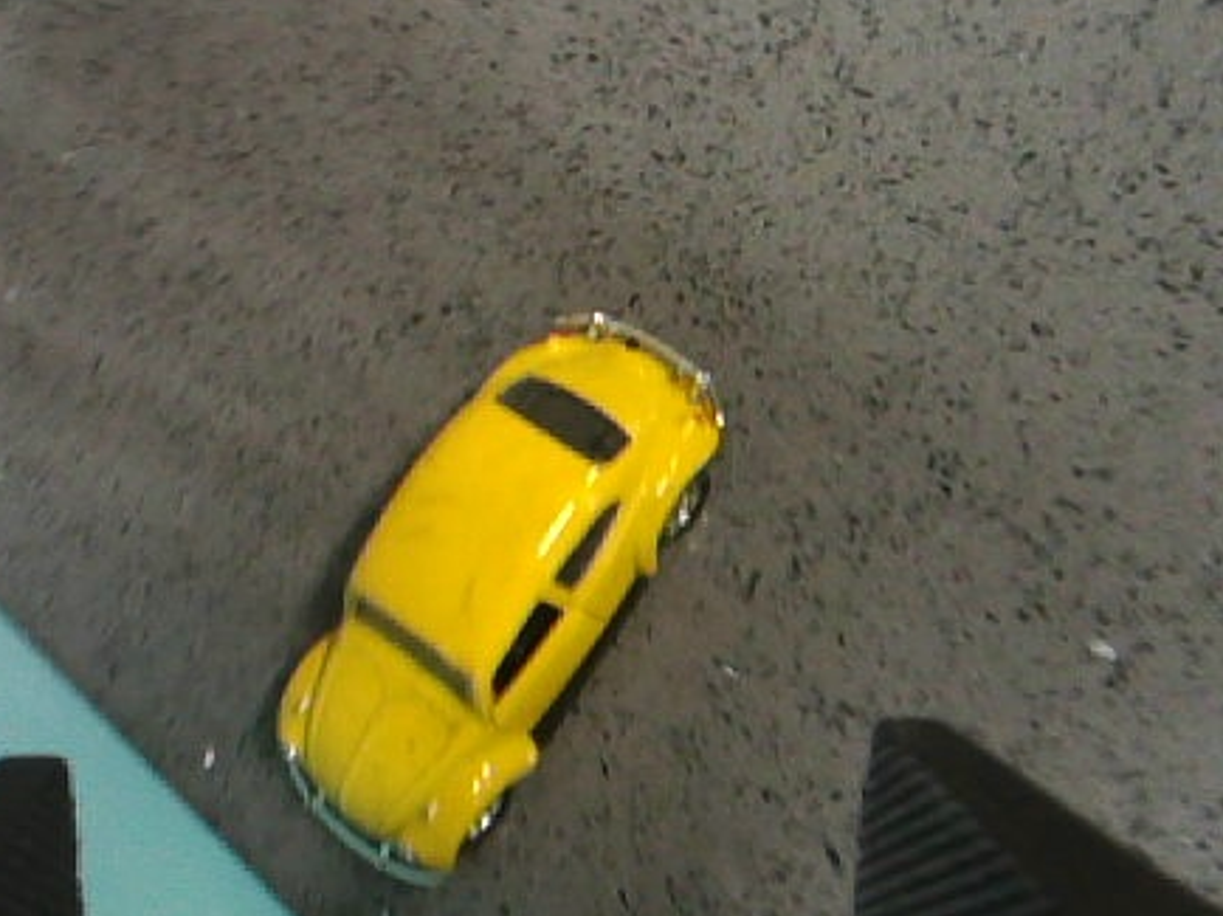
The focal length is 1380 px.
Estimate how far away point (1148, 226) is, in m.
0.256
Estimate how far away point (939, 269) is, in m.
0.268
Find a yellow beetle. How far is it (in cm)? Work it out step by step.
Location: (508, 548)
Opposite edges: (381, 514), (588, 649)
Span in pixels = √((588 − 381)² + (649 − 514)²) = 247 px
True span ≈ 4.7 cm
Depth = focal length × true span / span in pixels = 1380 × 4.7 / 247 = 26.3 cm
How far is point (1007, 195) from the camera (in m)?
0.267
